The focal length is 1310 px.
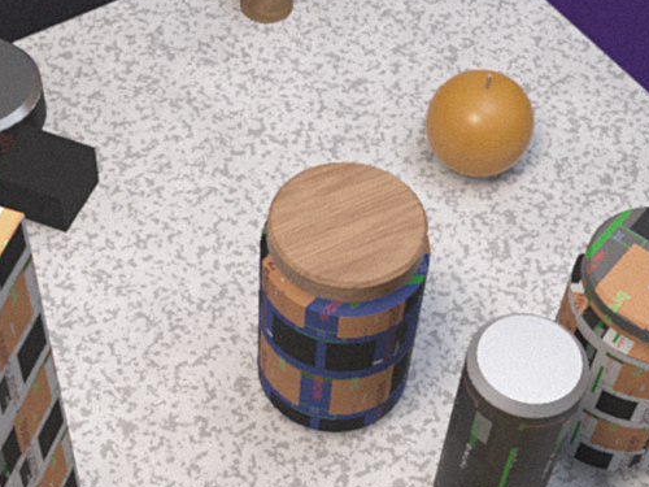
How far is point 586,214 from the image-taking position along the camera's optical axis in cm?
79.3

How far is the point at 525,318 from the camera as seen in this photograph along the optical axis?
1.901ft

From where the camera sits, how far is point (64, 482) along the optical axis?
537 millimetres

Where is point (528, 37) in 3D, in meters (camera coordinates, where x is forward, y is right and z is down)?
(0.885, 0.136, -0.138)

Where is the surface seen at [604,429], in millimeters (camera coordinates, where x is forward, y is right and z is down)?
(653, 138, 92)

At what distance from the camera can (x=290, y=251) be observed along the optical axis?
23.53 inches

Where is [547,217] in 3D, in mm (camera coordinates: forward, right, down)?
(790, 133, -15)

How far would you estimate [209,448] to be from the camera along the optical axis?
682mm

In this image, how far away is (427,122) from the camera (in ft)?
2.577

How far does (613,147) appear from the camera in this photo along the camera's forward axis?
0.827 meters

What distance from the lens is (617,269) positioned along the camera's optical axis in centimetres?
60.7

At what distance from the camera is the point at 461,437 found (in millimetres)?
596
